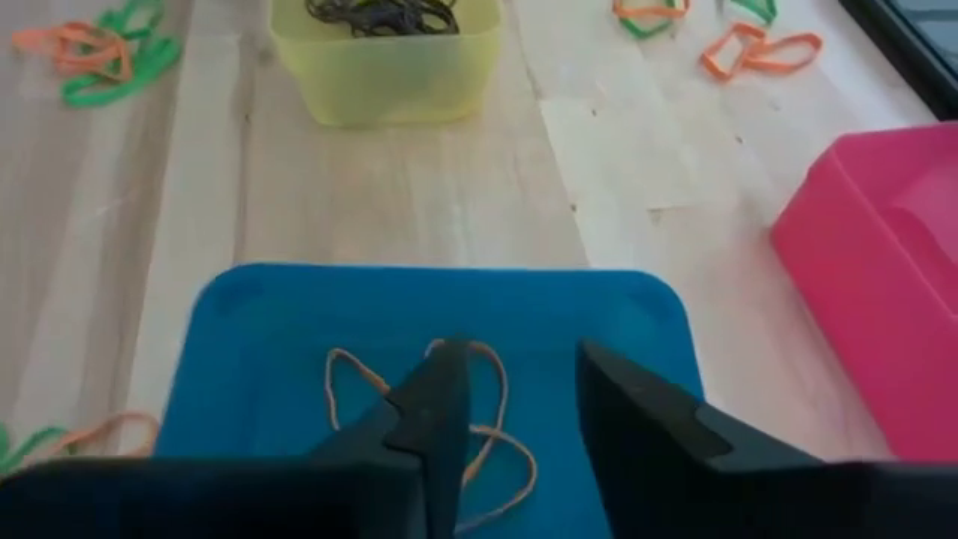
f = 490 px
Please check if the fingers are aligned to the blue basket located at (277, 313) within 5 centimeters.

No.

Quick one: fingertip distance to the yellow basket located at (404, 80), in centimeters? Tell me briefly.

roughly 21.9 centimeters

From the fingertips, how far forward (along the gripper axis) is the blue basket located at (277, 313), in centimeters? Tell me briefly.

That'd be 8.9 centimeters.

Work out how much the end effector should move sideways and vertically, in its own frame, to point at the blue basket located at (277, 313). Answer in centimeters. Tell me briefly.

The gripper should go 9.7 centimeters left and 3.2 centimeters down.

